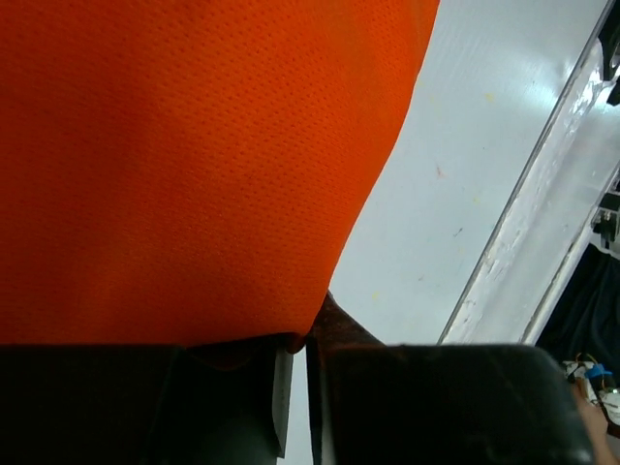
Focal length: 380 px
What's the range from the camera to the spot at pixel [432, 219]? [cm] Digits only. 22.4
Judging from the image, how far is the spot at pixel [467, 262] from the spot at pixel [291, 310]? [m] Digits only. 0.242
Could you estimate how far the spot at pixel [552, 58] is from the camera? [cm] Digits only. 26.3
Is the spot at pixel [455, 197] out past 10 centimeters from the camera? Yes.
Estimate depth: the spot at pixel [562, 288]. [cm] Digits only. 73.4
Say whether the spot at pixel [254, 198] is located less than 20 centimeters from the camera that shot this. Yes.
